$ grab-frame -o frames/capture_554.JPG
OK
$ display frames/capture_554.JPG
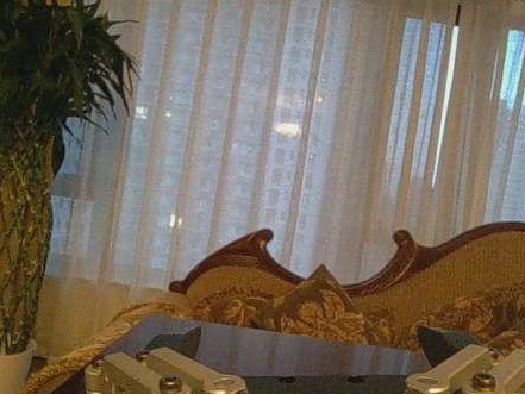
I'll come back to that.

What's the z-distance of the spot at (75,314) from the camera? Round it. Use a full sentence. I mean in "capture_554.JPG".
The estimated depth of the spot at (75,314) from the camera is 249 cm.
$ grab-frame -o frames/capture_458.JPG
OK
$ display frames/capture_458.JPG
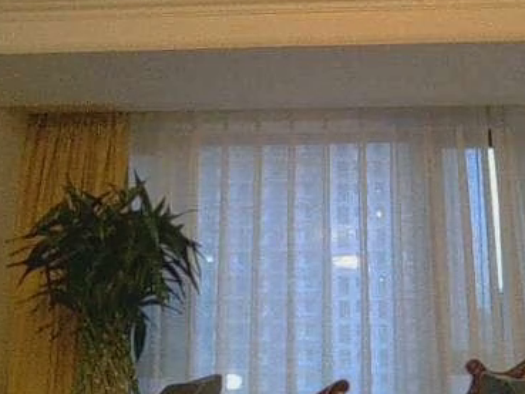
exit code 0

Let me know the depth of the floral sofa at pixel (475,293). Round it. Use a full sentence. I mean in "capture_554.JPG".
The floral sofa at pixel (475,293) is at a depth of 168 cm.
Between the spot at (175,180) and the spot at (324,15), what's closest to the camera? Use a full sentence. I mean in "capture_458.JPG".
Looking at the spot at (175,180) and the spot at (324,15), what sits nearer the lens is the spot at (324,15).
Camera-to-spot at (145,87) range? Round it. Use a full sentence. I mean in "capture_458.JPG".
The spot at (145,87) lies at roughly 283 cm from the camera.
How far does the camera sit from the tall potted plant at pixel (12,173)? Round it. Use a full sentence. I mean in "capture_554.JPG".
The tall potted plant at pixel (12,173) appears at a camera distance of 172 cm.
